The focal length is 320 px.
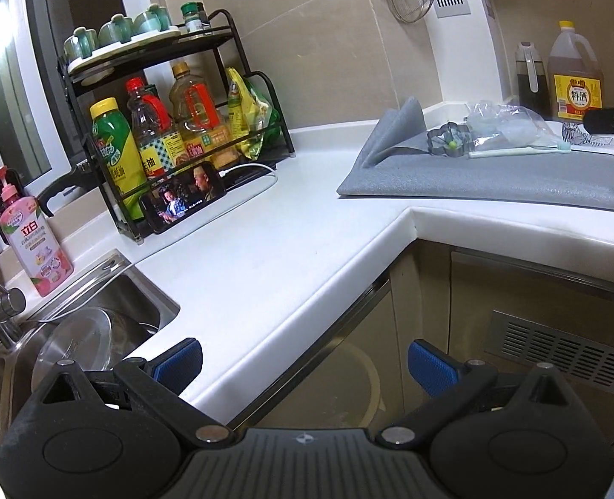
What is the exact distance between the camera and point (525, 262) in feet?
0.922

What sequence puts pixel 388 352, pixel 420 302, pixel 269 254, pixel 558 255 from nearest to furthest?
1. pixel 558 255
2. pixel 269 254
3. pixel 388 352
4. pixel 420 302

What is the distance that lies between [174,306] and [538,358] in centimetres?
45.5

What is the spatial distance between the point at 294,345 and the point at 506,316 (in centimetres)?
27.2

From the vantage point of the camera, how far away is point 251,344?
0.224 meters

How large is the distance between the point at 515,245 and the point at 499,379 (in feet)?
0.768

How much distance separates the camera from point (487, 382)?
3.04 inches

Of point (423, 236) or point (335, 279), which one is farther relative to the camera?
point (423, 236)

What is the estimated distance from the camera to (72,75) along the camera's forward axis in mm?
405

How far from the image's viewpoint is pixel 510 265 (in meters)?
0.298

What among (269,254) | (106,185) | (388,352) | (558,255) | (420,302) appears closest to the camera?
(558,255)

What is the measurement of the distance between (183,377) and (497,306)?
1.183 feet

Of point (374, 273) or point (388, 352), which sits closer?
point (374, 273)

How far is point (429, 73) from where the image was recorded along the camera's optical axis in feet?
1.892

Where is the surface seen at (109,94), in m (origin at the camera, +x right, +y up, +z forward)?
(-0.461, 0.370, 0.573)

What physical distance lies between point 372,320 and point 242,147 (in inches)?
18.89

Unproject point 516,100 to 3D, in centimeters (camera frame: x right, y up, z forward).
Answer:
(49.8, 36.4, 57.6)

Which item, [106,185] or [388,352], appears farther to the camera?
[106,185]

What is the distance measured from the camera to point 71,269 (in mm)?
526

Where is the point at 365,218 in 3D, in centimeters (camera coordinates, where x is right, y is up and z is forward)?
(6.5, 3.5, 34.8)

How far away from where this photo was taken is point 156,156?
1.726ft

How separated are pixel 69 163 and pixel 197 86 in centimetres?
38.6

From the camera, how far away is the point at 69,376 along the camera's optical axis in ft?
0.239
